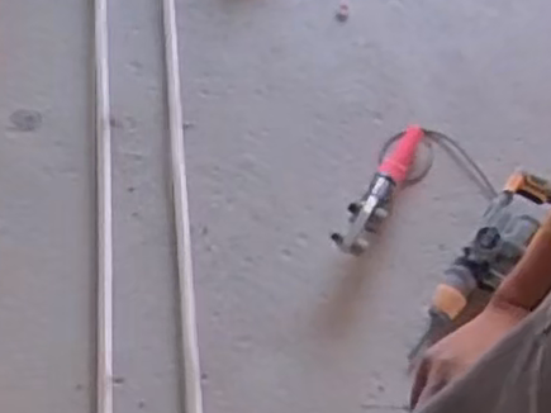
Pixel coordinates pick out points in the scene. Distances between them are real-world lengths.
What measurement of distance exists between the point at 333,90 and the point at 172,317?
610 mm

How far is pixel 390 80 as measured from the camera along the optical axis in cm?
189.6

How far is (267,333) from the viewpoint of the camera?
1620 mm

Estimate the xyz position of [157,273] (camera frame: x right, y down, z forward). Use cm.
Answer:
(-22.2, 12.5, 163.4)

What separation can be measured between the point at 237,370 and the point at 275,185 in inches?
15.01

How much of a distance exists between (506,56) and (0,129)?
3.602 ft

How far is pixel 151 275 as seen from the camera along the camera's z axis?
1.630 m

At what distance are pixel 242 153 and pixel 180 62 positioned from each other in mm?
269

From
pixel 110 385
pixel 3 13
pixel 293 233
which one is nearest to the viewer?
pixel 110 385

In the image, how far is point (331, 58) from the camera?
74.90 inches

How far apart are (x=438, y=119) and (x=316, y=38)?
1.055 ft

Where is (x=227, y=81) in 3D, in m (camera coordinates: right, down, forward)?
(-0.102, -0.265, 1.853)

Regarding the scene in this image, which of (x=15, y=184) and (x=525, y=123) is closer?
(x=15, y=184)

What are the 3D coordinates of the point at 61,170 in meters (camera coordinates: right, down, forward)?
(-0.424, -0.071, 1.719)

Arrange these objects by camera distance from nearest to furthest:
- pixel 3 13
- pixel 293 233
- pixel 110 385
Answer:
pixel 110 385, pixel 293 233, pixel 3 13

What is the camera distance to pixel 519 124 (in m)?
1.911

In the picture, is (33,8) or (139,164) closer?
(139,164)

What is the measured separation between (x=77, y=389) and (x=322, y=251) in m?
0.519

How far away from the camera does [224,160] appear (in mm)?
1760

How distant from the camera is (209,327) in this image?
5.256 ft

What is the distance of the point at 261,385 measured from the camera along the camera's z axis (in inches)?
62.21

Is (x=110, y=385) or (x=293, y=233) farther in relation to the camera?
(x=293, y=233)

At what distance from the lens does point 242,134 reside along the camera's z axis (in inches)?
70.50
